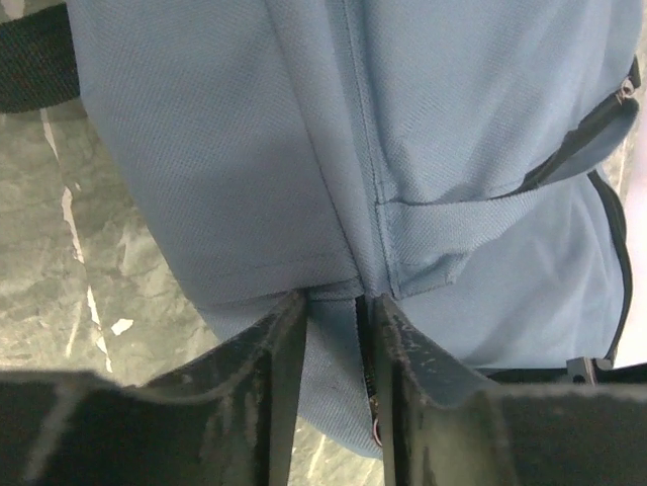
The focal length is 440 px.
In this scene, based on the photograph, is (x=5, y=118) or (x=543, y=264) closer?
(x=5, y=118)

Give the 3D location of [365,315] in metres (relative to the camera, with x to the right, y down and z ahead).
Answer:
(0.014, 0.024, 0.142)

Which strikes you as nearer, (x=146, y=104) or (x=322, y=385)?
(x=146, y=104)

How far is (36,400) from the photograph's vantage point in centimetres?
3.4

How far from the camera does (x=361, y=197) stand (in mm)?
133

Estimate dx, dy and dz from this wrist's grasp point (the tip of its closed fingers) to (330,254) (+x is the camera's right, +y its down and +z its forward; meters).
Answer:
(-0.004, -0.015, -0.011)

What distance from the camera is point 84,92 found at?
128 millimetres

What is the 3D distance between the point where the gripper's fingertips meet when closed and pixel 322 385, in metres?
0.034

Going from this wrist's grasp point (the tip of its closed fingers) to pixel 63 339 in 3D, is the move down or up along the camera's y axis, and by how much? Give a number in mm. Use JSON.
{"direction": "down", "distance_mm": 22}

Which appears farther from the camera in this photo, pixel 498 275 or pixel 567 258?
pixel 567 258

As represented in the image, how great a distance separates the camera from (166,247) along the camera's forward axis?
14.6cm

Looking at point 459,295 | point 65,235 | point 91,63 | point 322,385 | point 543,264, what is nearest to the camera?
point 91,63

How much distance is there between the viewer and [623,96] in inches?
9.84

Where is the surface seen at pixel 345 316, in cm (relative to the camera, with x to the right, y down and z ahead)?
(0.7, 2.4, 14.4)

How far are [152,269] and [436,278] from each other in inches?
4.94

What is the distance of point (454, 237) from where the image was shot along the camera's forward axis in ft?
0.485

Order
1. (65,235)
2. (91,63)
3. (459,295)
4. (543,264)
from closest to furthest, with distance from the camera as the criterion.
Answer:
(91,63)
(65,235)
(459,295)
(543,264)

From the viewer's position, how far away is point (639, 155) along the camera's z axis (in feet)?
1.826

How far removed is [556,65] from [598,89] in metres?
0.112

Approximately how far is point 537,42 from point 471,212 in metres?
0.067

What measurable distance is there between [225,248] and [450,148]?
0.080 meters

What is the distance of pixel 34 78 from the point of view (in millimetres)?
143

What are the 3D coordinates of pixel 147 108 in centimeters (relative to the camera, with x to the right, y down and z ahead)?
(-5.0, -3.8, 12.7)

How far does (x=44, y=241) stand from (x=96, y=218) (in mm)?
20

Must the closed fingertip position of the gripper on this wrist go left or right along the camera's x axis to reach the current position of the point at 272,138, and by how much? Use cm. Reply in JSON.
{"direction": "left", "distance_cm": 2.0}

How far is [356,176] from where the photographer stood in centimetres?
13.1
